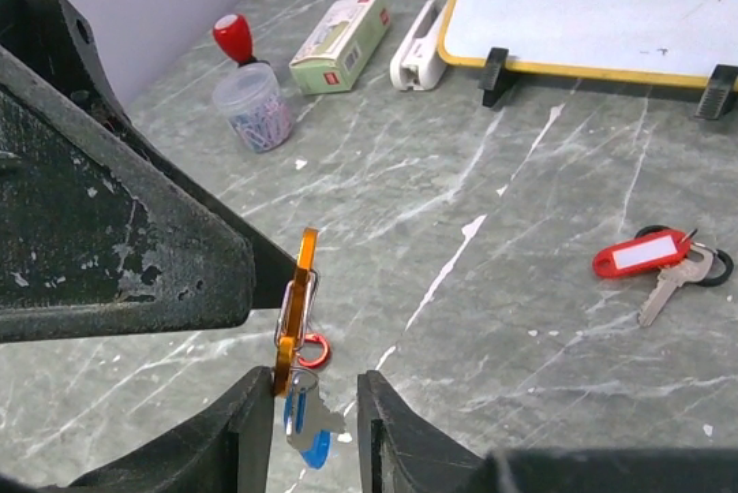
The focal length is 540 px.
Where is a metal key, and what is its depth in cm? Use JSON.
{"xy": [689, 271], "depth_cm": 28.1}
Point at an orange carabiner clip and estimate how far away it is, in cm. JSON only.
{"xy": [292, 322], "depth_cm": 15.3}
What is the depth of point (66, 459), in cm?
37.2
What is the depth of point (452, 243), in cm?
35.8
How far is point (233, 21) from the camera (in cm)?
50.4
